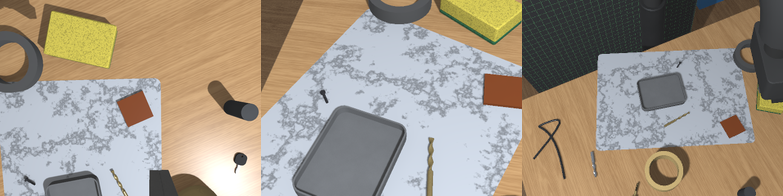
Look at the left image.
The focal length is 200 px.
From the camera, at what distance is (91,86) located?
37.8cm

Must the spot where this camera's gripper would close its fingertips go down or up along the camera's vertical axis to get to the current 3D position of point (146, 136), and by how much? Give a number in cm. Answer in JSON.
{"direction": "down", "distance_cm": 2.3}

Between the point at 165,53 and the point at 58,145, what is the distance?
27.0cm

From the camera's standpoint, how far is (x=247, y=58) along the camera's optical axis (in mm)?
380

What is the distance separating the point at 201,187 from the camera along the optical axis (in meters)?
0.39

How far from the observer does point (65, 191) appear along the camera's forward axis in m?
0.39

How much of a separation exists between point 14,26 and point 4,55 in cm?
5.6

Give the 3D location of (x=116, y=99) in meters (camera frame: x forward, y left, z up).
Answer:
(0.381, 0.027, -0.002)

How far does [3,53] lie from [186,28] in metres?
0.34

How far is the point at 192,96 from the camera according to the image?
0.38 metres

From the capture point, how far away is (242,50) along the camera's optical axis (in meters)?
0.38

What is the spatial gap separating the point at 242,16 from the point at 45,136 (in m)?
0.43

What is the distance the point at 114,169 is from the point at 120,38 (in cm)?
25.3

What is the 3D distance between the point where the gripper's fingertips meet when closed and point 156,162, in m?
0.28

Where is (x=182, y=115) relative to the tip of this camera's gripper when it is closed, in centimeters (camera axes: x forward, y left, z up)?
(26.3, -8.4, 1.7)

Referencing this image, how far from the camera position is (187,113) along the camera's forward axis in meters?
0.39

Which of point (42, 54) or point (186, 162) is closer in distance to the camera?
point (42, 54)

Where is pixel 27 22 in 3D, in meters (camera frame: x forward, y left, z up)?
(0.366, 0.188, 0.138)

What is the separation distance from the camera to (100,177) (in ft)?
1.29

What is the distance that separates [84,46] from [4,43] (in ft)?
0.51

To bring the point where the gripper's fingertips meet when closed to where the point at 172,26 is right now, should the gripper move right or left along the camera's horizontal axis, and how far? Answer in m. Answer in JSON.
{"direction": "right", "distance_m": 0.060}

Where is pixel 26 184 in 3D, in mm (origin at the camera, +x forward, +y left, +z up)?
(392, 205, -168)

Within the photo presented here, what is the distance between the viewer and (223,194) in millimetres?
403
